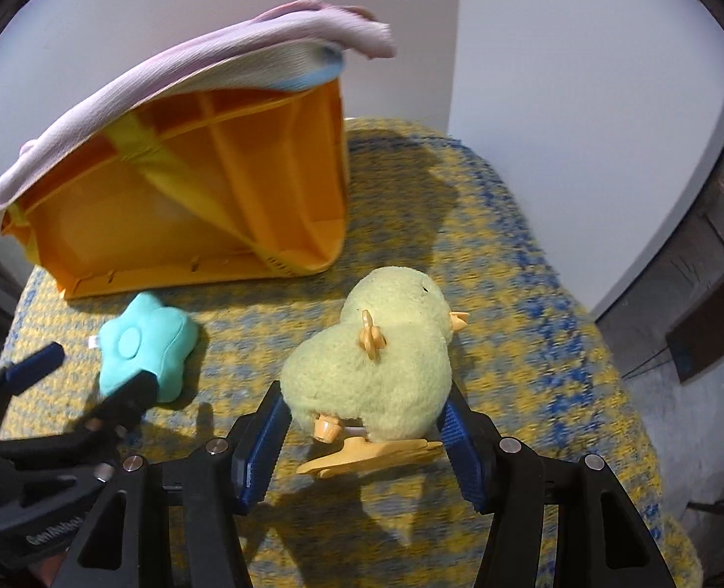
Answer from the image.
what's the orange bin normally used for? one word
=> storage
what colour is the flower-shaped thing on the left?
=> turquoise
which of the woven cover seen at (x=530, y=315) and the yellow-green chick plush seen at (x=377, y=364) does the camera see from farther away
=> woven cover
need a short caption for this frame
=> Gripper around a toy chick
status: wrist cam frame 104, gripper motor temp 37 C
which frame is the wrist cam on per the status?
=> frame 104
